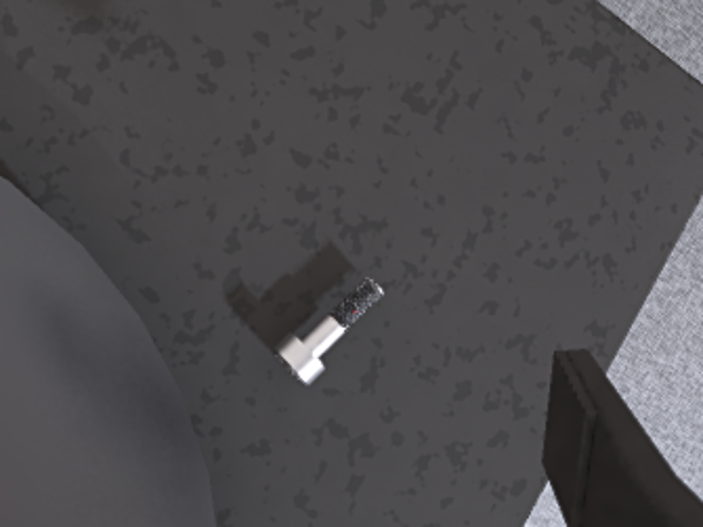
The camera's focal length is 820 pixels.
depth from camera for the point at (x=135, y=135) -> about 0.178 m
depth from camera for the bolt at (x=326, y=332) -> about 0.181 m
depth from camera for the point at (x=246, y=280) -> about 0.185 m
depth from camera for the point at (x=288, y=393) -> about 0.188 m
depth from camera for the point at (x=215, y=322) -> about 0.183 m
